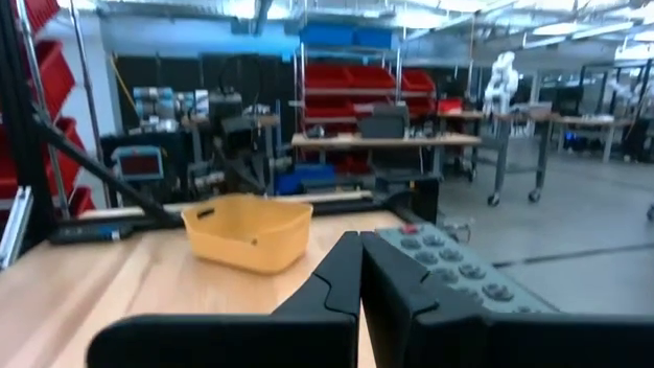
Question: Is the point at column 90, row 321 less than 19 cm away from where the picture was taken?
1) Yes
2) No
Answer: 2) No

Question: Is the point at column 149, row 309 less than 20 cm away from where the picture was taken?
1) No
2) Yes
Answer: 1) No

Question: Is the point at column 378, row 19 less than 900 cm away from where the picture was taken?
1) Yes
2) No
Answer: 1) Yes

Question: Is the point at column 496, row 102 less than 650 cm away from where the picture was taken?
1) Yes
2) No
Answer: 1) Yes

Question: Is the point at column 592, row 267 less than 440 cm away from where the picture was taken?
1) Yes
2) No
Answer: 1) Yes

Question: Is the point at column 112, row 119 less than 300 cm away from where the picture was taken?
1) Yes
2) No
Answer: 2) No

